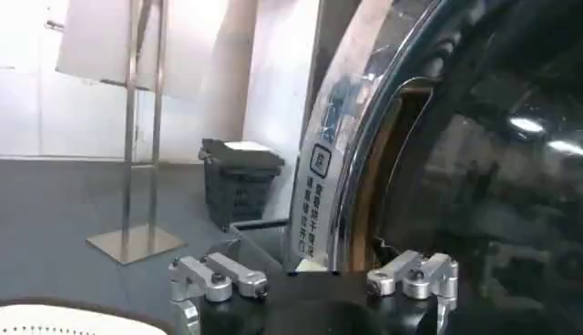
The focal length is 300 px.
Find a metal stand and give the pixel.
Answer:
[128, 137]

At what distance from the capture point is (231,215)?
172.7cm

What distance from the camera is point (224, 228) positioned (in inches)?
66.57

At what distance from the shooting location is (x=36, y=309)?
1.784 ft

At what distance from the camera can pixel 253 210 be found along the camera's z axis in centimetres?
179.7
